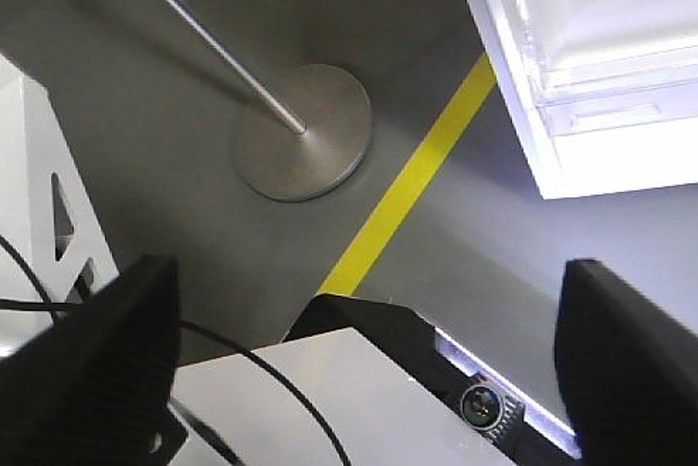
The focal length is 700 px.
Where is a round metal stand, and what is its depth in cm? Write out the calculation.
Position in the image: (291, 168)
Edge pixels: (246, 179), (365, 91)
Size in the image = √((365 - 246)² + (179 - 91)²) = 148 px
Physical size ≈ 28.7 cm
Depth = focal length × physical size / size in the image = 700 × 28.7 / 148 = 135.7 cm
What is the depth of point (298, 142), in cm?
132.8
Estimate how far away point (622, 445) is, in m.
0.10
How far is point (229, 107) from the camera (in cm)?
148.0
